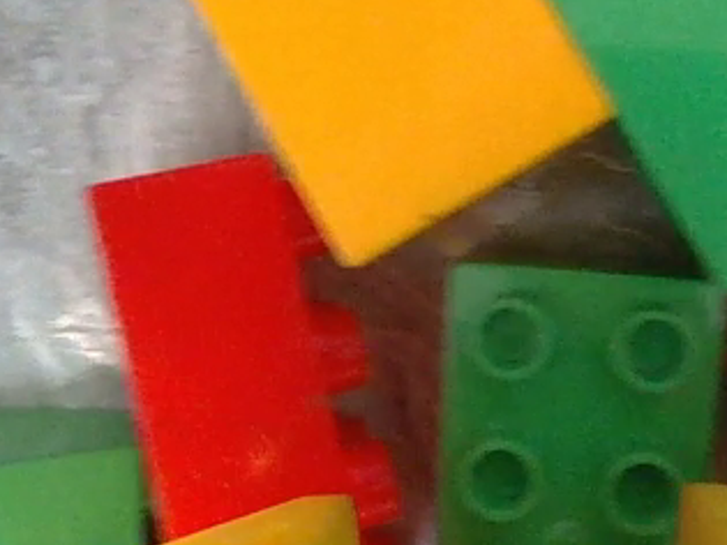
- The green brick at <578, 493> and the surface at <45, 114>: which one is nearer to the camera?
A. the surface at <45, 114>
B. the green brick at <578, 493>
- B
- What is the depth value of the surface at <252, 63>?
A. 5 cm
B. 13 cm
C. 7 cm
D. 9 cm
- D
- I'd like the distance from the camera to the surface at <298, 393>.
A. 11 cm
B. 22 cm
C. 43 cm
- A
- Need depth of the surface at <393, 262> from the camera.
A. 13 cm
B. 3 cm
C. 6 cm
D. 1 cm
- A
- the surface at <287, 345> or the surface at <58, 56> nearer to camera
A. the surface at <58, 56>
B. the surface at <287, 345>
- B
